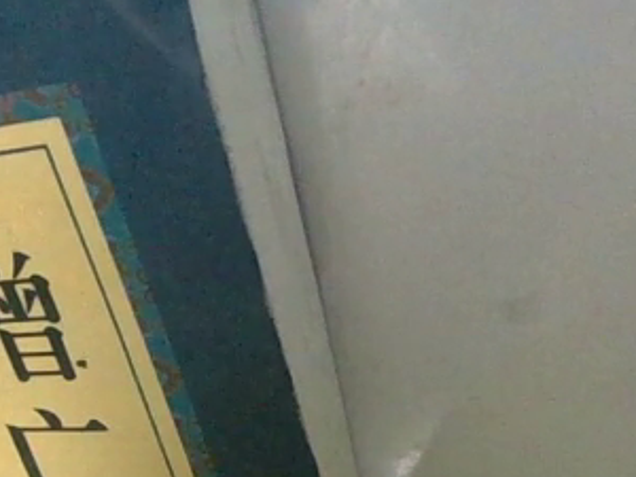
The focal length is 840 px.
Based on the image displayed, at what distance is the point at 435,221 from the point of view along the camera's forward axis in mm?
76

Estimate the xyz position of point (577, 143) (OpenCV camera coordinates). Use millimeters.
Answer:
(21, -8, 71)

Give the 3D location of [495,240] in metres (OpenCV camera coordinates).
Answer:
(0.016, 0.000, 0.075)

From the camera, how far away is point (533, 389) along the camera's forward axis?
3.14 inches

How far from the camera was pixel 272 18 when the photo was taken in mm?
74

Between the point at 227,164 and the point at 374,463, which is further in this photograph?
the point at 374,463

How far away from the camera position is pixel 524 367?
0.079 m

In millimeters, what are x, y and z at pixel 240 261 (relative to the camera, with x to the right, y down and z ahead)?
(-7, 2, 70)

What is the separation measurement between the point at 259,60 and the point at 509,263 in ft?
0.094

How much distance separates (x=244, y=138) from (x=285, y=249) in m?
0.011

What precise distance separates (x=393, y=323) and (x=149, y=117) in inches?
1.22

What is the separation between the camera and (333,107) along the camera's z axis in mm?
75

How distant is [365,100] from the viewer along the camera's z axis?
74 millimetres

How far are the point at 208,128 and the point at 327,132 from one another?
0.014 meters

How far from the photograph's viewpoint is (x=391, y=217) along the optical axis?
0.077m

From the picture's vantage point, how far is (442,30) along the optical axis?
70 millimetres

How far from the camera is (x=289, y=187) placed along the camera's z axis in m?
0.075
